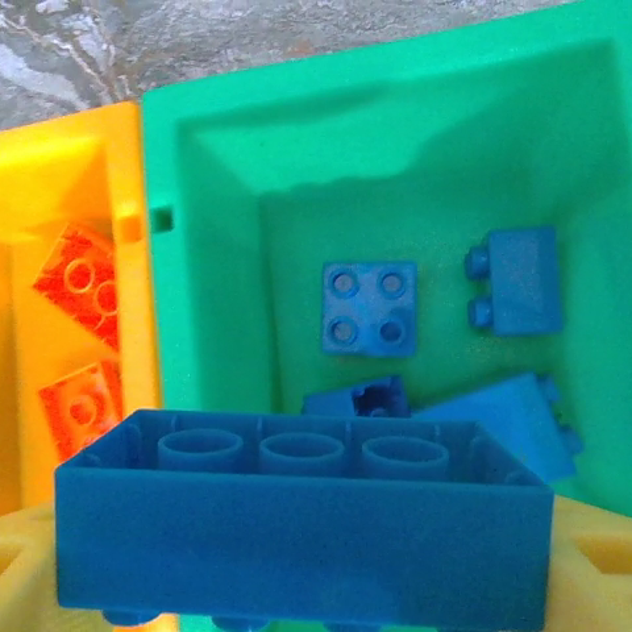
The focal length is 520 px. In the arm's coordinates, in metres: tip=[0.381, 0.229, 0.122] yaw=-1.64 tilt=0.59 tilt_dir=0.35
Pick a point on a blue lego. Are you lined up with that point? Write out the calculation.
Blue lego: at (248, 520)
Spot straight below the gripper: (298, 511)
Gap right in the image ~ 0.002 m
Gap up in the image ~ 0.008 m
Image right, in the arm's axes = (cos(yaw), sin(yaw)) = (cos(-1.64), sin(-1.64)) = (-0.069, -0.998)
Image up, in the arm's axes = (-sin(yaw), cos(yaw)) = (0.998, -0.069)
Move = gap right * image right + gap up * image up = 0.002 * (-0.069, -0.998) + 0.008 * (0.998, -0.069) = (0.008, -0.003) m
Target = tip + move = (0.381, 0.229) + (0.008, -0.003) = (0.389, 0.226) m
Length of the move = sqrt(0.008**2 + (-0.003)**2) = 0.009 m
Lined up (within 0.02 m)? 0.009 < 0.02, so yes
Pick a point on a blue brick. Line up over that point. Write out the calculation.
Blue brick: at (368, 296)
Spot straight below the gripper: (298, 511)
Gap right in the image ~ 0.004 m
Gap up in the image ~ 0.049 m
Image right, in the arm's axes = (cos(yaw), sin(yaw)) = (cos(-1.64), sin(-1.64)) = (-0.069, -0.998)
Image up, in the arm's axes = (-sin(yaw), cos(yaw)) = (0.998, -0.069)
Move = gap right * image right + gap up * image up = 0.004 * (-0.069, -0.998) + 0.049 * (0.998, -0.069) = (0.049, -0.007) m
Target = tip + move = (0.381, 0.229) + (0.049, -0.007) = (0.430, 0.222) m
Length of the move = sqrt(0.049**2 + (-0.007)**2) = 0.049 m
Lined up before the move (within 0.02 m)? 0.049 >= 0.02, so no
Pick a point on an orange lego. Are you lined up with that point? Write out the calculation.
Orange lego: at (82, 404)
Spot straight below the gripper: (298, 511)
Gap right in the image ~ -0.112 m
Gap up in the image ~ 0.012 m
Image right, in the arm's axes = (cos(yaw), sin(yaw)) = (cos(-1.64), sin(-1.64)) = (-0.069, -0.998)
Image up, in the arm's axes = (-sin(yaw), cos(yaw)) = (0.998, -0.069)
Move = gap right * image right + gap up * image up = -0.112 * (-0.069, -0.998) + 0.012 * (0.998, -0.069) = (0.020, 0.111) m
Target = tip + move = (0.381, 0.229) + (0.020, 0.111) = (0.401, 0.340) m
Length of the move = sqrt(0.020**2 + 0.111**2) = 0.113 m
Lined up (within 0.02 m)? 0.113 >= 0.02, so no
